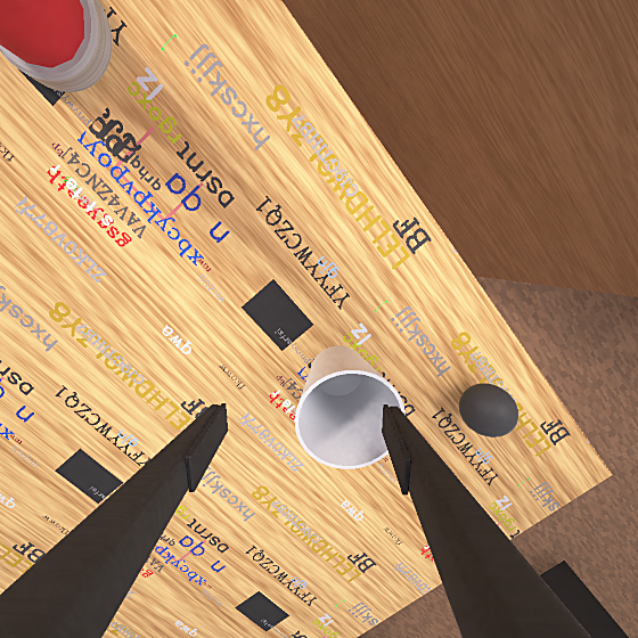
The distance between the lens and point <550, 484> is 37.0 centimeters.
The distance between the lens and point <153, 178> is 27.0 centimeters.
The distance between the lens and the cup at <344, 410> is 30.0 centimeters.
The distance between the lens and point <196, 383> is 32.0 centimeters.
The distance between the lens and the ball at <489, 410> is 28.4 centimeters.
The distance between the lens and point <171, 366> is 31.4 centimeters.
